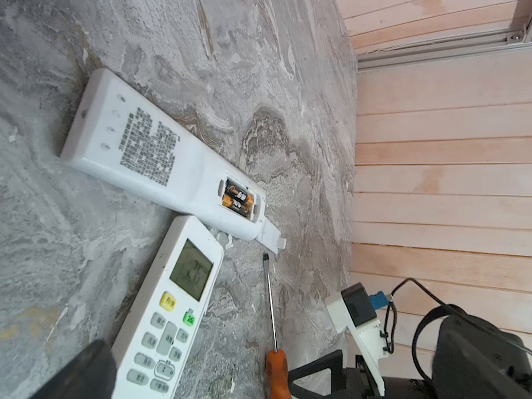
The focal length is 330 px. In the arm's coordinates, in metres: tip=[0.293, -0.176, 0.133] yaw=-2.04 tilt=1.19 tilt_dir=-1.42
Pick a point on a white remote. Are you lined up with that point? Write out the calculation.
White remote: at (154, 339)
Going straight down, the gripper lands at: (24, 305)
Error right in the picture ≈ 0.061 m
Error up in the picture ≈ -0.031 m
Picture right, in the arm's axes = (cos(yaw), sin(yaw)) = (cos(-2.04), sin(-2.04)) = (-0.452, -0.892)
Picture up, in the arm's axes = (-sin(yaw), cos(yaw)) = (0.892, -0.452)
Move = error right * picture right + error up * picture up = 0.061 * (-0.452, -0.892) + (-0.031) * (0.892, -0.452) = (-0.055, -0.040) m
New position = tip + move = (0.293, -0.176) + (-0.055, -0.040) = (0.238, -0.216) m
Length of the move = sqrt((-0.055)^2 + (-0.040)^2) = 0.068 m
Lined up (within 0.02 m)? 0.068 >= 0.02, so no
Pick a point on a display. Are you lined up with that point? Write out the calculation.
Display: at (193, 266)
Going straight down, the gripper lands at: (24, 305)
Error right in the picture ≈ 0.097 m
Error up in the picture ≈ 0.002 m
Picture right, in the arm's axes = (cos(yaw), sin(yaw)) = (cos(-2.04), sin(-2.04)) = (-0.452, -0.892)
Picture up, in the arm's axes = (-sin(yaw), cos(yaw)) = (0.892, -0.452)
Move = error right * picture right + error up * picture up = 0.097 * (-0.452, -0.892) + 0.002 * (0.892, -0.452) = (-0.042, -0.087) m
New position = tip + move = (0.293, -0.176) + (-0.042, -0.087) = (0.251, -0.263) m
Length of the move = sqrt((-0.042)^2 + (-0.087)^2) = 0.097 m
Lined up (within 0.02 m)? 0.097 >= 0.02, so no
